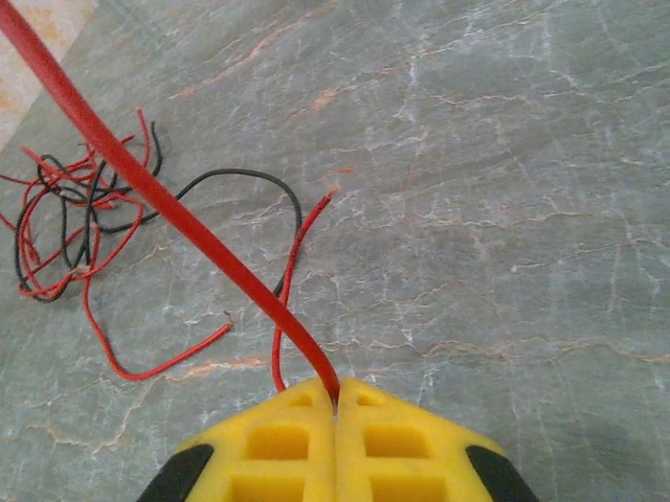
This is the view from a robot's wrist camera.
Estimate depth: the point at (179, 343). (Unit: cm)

23.4 centimeters.

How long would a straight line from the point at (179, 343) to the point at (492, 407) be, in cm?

17.1 centimeters.

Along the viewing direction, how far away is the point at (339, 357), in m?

0.182 meters.

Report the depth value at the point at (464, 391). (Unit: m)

0.152 meters.

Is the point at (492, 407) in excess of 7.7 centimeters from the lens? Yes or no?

Yes.

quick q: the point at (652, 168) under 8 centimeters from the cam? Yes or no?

No.

